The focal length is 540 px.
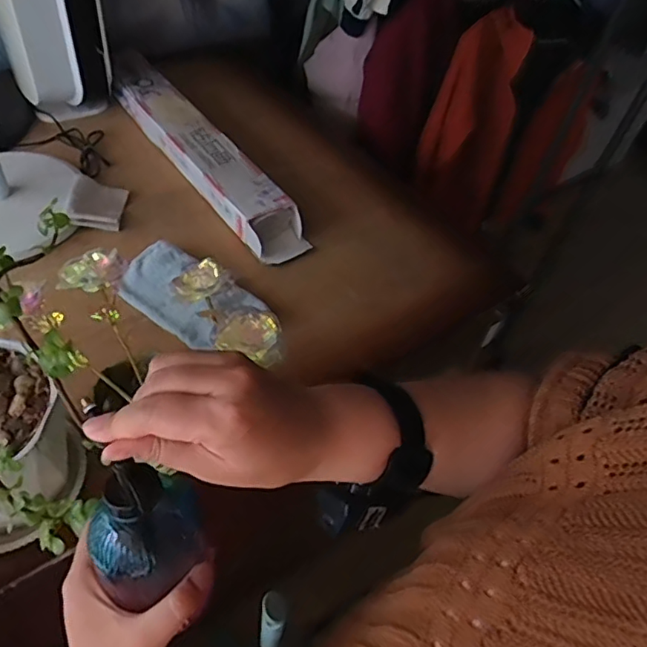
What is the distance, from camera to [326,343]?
916 mm

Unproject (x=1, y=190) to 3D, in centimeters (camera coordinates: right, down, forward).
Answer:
(-56.3, -23.3, 90.3)

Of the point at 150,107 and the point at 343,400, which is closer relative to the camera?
the point at 343,400

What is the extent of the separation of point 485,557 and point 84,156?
102.2cm

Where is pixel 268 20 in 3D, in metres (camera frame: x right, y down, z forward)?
(-0.149, -0.821, 1.400)

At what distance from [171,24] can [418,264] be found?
900 millimetres

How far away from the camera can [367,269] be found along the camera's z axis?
3.131ft

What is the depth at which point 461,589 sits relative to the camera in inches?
12.20

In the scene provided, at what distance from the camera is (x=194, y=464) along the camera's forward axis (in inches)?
12.44

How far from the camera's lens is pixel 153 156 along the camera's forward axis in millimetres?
1106

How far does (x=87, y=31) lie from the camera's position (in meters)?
1.007

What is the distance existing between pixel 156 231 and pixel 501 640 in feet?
2.754

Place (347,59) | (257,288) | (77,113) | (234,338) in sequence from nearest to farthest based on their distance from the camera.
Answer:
(234,338) → (257,288) → (77,113) → (347,59)

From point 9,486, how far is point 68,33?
0.901m

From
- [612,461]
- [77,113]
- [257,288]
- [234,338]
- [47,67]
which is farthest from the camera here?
[77,113]

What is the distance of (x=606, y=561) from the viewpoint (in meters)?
0.270

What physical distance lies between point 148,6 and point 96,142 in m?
0.420

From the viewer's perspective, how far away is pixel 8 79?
1140 mm

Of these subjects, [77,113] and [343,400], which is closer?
[343,400]

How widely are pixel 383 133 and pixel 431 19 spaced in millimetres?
285

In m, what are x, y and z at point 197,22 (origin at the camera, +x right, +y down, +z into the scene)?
(-0.318, -0.761, 1.299)

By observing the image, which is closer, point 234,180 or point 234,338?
point 234,338

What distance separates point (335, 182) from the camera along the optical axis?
1042mm
